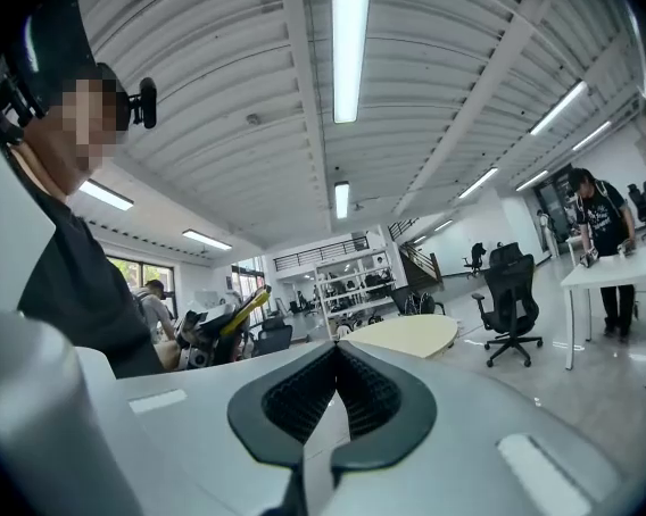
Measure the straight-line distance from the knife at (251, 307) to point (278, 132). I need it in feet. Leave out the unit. 6
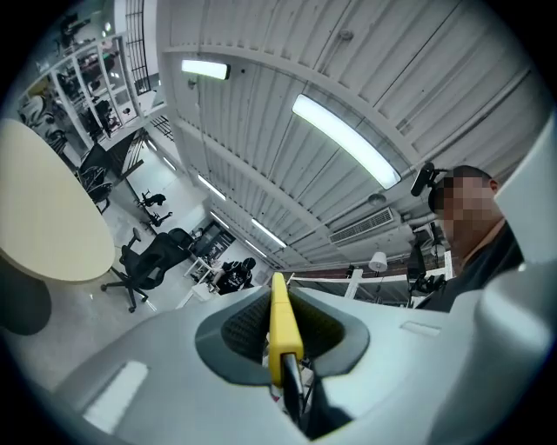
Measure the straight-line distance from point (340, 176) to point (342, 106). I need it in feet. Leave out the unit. 3
